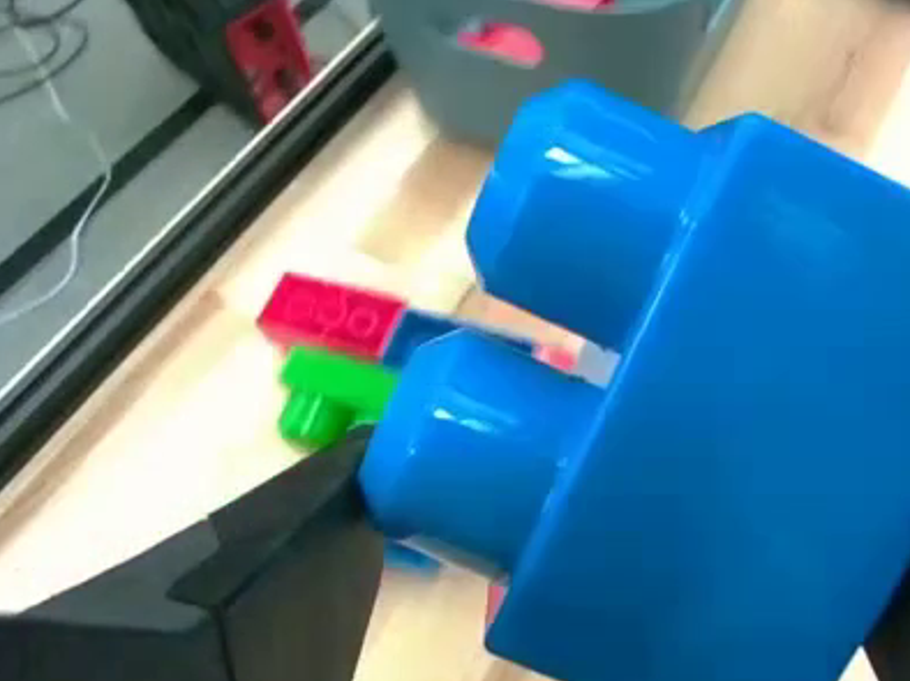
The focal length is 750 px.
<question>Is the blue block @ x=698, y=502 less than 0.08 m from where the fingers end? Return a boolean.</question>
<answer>true</answer>
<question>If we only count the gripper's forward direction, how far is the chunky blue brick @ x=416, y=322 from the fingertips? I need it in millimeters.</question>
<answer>222</answer>
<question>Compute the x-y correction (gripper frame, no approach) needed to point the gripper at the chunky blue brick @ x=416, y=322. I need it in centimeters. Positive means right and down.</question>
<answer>[-6.6, 5.9]</answer>
